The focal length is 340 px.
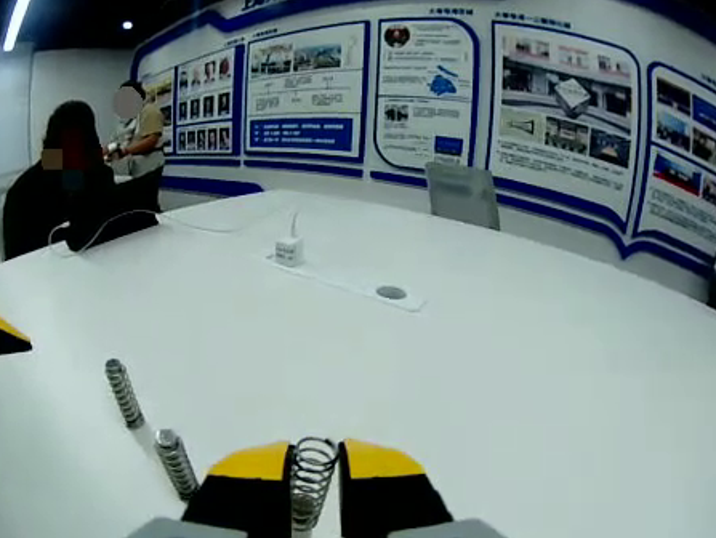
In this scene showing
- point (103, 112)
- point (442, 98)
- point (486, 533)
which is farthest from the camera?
point (103, 112)

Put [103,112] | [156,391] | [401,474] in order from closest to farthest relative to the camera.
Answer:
1. [401,474]
2. [156,391]
3. [103,112]

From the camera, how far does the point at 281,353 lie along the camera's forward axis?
310 millimetres

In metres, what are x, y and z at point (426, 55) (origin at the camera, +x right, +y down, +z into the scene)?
(0.480, -1.372, 1.828)

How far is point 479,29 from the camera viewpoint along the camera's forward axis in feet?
5.259

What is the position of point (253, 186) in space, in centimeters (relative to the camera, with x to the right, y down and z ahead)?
(-94.0, -76.7, 292.5)

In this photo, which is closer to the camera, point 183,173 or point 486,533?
point 486,533

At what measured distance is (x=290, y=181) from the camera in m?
2.702

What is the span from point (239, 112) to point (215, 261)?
8.982 feet

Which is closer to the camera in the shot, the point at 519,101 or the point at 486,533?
the point at 486,533

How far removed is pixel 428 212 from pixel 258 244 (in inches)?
69.76

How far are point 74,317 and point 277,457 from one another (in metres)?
0.387

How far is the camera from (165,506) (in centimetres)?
13.9

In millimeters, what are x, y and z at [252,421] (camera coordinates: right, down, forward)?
(-77, 114, 223)

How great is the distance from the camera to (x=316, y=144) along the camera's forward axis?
2458 millimetres

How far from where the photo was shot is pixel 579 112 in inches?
59.11

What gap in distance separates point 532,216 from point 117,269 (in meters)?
2.072

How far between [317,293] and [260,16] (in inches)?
117.87

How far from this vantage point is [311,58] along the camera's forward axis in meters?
2.205

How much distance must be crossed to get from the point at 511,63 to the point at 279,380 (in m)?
2.137

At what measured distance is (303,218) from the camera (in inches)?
32.31

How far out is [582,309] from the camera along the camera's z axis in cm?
47.2

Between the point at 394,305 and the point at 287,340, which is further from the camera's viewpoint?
the point at 394,305
